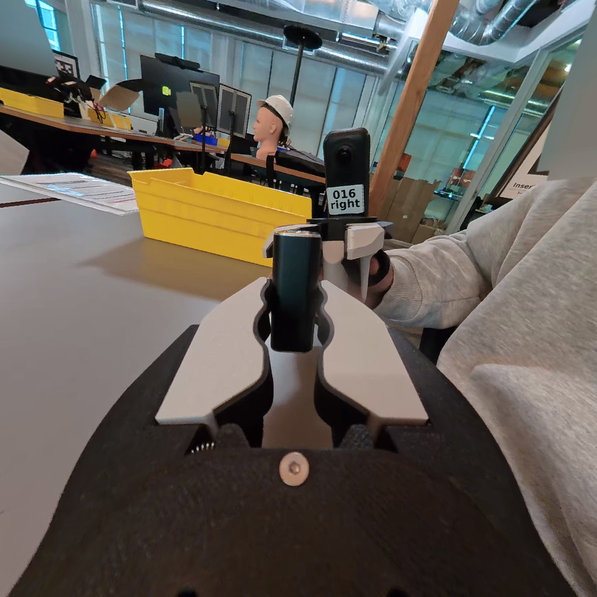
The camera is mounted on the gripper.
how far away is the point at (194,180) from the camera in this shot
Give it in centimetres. 56.2 cm
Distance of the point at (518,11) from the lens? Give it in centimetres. 243.9 cm
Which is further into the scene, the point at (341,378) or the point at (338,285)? the point at (338,285)
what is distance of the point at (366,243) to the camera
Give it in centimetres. 16.1 cm
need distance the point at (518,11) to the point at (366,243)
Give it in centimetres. 414.9 cm
